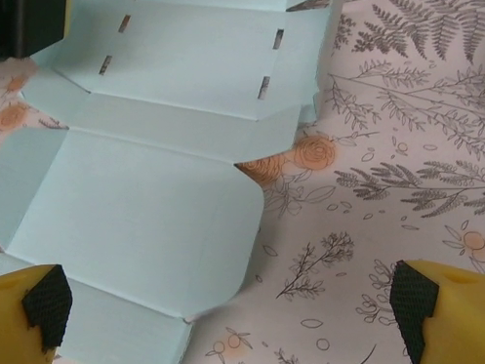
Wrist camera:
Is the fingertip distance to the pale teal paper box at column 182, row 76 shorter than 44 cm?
yes
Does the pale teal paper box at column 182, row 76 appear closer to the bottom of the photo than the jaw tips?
no
